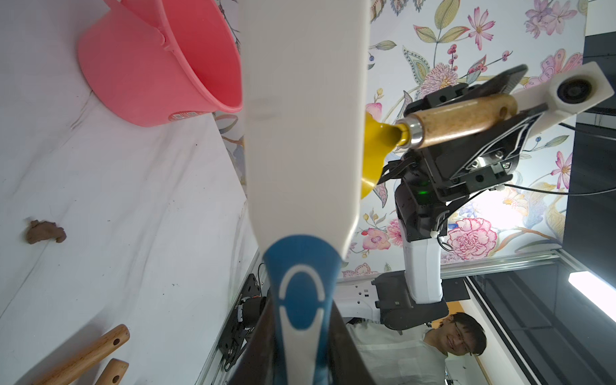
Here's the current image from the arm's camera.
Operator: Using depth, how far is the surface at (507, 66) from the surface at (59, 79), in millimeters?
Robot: About 901 mm
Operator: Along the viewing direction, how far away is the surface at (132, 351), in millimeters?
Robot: About 318 mm
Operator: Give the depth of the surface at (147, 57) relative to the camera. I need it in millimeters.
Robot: About 272 mm
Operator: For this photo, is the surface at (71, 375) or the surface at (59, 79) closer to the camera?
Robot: The surface at (71, 375)
